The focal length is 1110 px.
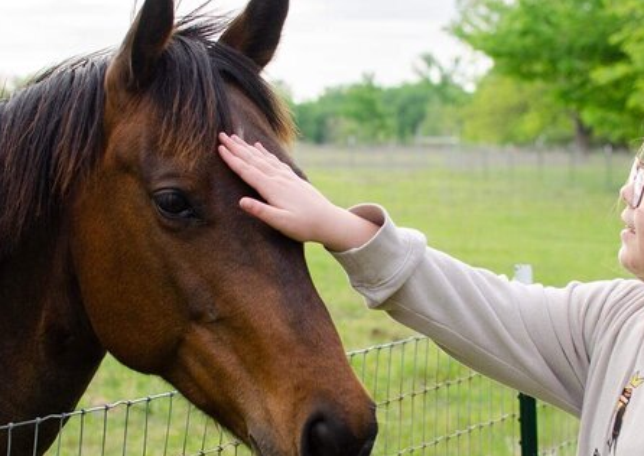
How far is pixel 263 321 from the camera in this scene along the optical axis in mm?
2145

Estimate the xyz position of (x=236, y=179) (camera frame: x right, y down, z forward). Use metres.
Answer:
(-0.17, -0.10, 2.25)

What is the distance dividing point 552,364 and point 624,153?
4850 centimetres

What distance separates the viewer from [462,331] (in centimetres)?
238

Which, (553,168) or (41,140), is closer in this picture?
(41,140)

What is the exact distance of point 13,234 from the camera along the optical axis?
2377mm

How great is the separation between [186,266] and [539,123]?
5288 centimetres

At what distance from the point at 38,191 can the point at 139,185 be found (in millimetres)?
246

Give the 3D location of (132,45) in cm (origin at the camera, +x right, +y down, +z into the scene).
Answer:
(-39, -38, 230)

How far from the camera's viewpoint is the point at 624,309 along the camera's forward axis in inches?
91.8

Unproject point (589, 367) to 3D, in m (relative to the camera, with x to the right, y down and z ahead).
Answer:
(0.57, 0.30, 2.37)

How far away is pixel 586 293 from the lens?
7.94 feet

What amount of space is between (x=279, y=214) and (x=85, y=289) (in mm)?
492

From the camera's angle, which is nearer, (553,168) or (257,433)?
(257,433)

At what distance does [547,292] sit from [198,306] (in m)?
0.79

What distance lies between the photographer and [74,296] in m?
2.40

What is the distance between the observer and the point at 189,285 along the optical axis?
223 centimetres

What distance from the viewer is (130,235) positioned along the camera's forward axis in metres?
2.29

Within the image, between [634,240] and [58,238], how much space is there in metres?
1.21

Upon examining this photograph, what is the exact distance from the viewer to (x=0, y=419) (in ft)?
7.98

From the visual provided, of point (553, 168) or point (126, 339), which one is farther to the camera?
point (553, 168)
